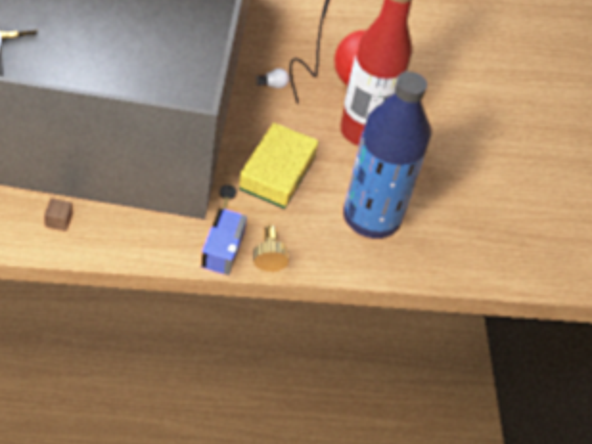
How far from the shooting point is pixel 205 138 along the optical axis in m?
1.073

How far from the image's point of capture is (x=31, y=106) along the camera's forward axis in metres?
1.061

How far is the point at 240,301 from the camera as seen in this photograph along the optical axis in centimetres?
213.1

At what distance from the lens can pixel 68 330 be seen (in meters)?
2.037

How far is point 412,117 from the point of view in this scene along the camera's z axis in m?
1.063

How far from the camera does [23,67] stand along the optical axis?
4.199 feet

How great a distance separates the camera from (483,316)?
218.8 centimetres

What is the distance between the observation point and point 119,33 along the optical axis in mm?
1338
